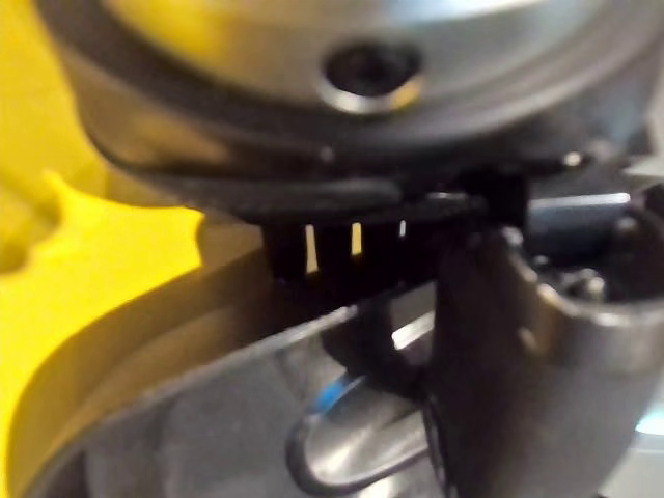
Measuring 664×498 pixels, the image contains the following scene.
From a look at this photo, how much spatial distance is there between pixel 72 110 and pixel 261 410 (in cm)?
8.7

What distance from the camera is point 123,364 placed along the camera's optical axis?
0.096 meters

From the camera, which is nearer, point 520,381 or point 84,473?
point 520,381

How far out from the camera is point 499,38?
1.87 inches

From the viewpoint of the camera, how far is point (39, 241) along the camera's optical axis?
0.240 ft

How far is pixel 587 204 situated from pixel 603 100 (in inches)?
0.97

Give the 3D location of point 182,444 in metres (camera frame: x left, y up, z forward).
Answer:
(0.044, -0.048, 0.084)

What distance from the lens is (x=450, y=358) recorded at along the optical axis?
0.060 m

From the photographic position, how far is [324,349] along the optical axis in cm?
7.7

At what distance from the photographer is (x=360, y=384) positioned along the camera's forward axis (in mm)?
85

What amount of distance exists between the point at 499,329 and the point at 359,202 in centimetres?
3.3

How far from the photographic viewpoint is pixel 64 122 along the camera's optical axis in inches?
2.83

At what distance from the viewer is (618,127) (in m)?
0.092

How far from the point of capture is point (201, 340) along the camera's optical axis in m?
0.079

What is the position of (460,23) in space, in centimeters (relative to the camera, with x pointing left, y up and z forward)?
(-1.7, 3.6, 4.5)

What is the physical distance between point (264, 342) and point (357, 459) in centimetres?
4.8

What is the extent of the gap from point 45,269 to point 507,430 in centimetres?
10.6

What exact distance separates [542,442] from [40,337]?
0.117m

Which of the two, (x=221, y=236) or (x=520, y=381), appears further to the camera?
(x=221, y=236)

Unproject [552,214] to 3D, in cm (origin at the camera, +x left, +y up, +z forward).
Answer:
(-2.9, 0.7, 4.4)
